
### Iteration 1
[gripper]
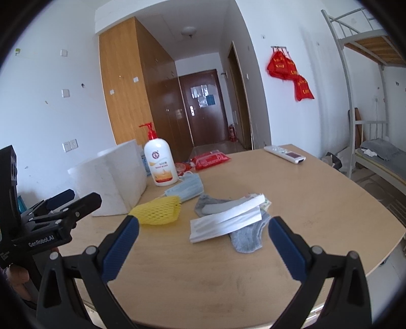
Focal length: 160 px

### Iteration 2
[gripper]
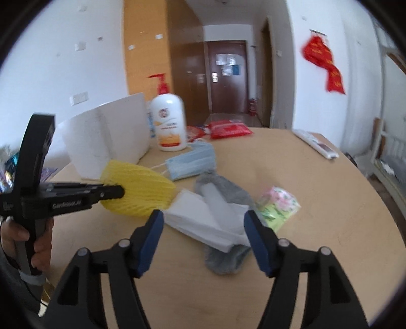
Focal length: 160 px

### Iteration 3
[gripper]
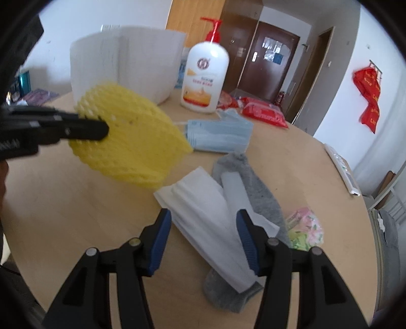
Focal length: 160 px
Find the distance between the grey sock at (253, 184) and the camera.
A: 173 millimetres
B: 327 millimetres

A: 173 millimetres

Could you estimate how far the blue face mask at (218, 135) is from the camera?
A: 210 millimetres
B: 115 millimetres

A: 210 millimetres

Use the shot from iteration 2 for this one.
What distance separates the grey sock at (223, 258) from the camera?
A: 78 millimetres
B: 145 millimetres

B: 145 millimetres

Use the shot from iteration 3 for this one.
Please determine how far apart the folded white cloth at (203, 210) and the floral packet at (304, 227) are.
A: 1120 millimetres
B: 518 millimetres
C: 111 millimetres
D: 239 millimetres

C: 111 millimetres

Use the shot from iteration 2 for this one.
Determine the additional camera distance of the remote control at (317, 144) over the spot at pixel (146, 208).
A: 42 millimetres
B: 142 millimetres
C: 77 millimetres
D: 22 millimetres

B: 142 millimetres

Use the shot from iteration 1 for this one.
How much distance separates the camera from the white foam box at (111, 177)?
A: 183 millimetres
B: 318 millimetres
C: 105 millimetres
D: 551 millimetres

B: 318 millimetres

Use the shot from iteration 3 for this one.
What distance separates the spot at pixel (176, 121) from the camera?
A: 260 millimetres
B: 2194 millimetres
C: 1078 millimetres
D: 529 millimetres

A: 260 millimetres

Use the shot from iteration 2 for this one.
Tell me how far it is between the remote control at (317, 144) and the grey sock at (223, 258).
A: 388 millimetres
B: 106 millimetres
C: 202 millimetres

A: 388 millimetres

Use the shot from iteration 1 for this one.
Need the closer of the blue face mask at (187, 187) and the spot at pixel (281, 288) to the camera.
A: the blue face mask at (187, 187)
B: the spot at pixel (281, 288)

B: the spot at pixel (281, 288)

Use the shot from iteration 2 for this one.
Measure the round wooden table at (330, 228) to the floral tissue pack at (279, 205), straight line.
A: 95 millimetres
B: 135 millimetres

A: 95 millimetres

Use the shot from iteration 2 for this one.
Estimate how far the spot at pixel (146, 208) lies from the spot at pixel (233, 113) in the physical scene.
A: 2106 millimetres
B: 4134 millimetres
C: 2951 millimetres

B: 4134 millimetres

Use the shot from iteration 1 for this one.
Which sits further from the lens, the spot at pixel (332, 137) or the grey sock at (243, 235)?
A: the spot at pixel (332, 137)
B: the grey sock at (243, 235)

A: the spot at pixel (332, 137)

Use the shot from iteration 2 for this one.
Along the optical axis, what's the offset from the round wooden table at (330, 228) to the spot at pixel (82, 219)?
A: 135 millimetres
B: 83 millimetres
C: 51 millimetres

C: 51 millimetres

